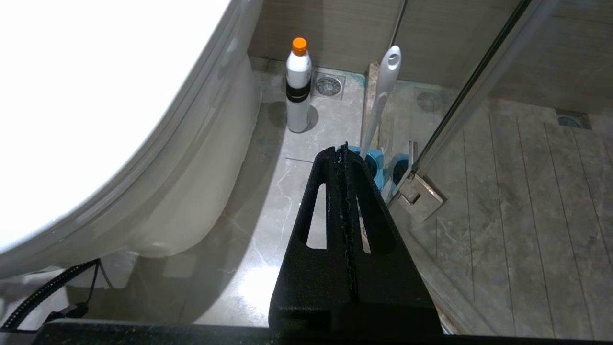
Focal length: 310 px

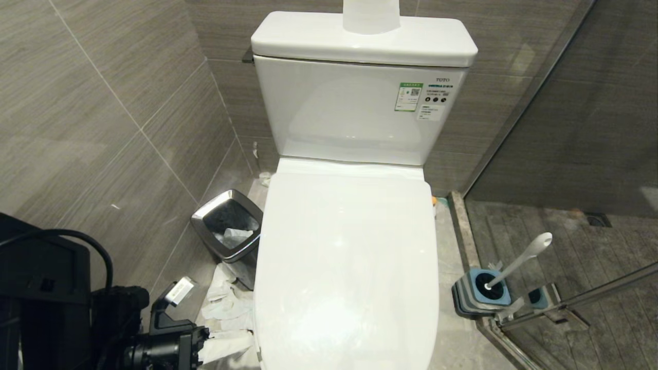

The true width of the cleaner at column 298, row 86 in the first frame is 5.6 centimeters.
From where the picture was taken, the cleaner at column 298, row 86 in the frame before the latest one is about 69.2 centimeters away.
